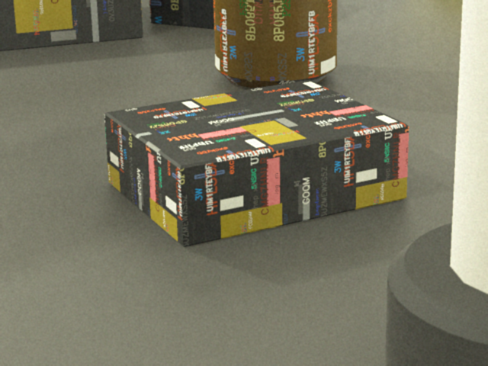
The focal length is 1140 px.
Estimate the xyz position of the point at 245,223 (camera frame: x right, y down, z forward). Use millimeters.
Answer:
(1, 14, 395)

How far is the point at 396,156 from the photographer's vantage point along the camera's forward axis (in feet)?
1.365

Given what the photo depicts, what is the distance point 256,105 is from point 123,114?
51 millimetres

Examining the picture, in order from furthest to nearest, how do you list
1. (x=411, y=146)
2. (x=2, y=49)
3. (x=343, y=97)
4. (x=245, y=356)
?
1. (x=2, y=49)
2. (x=411, y=146)
3. (x=343, y=97)
4. (x=245, y=356)

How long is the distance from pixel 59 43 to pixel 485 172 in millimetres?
439

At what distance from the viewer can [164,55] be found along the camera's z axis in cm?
63.8

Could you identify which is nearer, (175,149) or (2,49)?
(175,149)

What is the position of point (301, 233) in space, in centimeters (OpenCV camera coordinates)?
(2.0, 1.8, 39.6)

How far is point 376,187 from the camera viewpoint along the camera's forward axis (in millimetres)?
416

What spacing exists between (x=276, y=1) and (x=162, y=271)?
21.6 centimetres

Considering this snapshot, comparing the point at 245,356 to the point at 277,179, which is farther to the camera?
the point at 277,179

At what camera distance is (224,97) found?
452 mm

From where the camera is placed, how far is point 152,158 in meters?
0.398

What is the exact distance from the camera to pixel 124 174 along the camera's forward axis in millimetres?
427

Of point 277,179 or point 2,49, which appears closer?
point 277,179

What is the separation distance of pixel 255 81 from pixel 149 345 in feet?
0.856

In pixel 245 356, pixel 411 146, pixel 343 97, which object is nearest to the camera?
pixel 245 356

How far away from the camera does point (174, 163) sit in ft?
1.248

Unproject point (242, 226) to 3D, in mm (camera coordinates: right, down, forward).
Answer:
(-1, 15, 395)

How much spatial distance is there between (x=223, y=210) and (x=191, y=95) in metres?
0.180

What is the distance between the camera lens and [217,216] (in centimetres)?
38.9

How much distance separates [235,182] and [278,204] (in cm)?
2.0

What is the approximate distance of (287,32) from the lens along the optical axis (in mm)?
552
